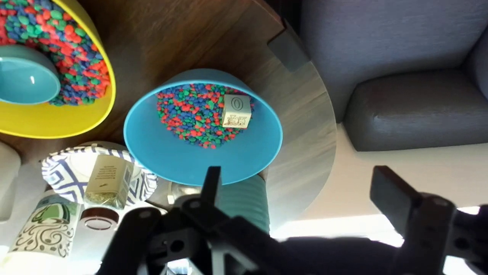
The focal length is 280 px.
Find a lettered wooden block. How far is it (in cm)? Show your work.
Position in the image: (236, 111)
Edge pixels: (223, 110), (251, 112)
Size in the image = √((251 − 223)² + (112 − 110)²) = 28 px
Real size ≈ 3.3 cm
Distance = focal length × real size ÷ size in the image = 280 × 3.3 ÷ 28 = 33.0 cm
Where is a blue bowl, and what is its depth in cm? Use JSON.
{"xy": [171, 157], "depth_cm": 36.7}
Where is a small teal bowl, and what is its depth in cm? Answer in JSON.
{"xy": [28, 81], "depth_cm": 27.1}
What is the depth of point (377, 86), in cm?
114.6
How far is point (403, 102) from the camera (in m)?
1.106
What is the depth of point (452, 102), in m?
1.090
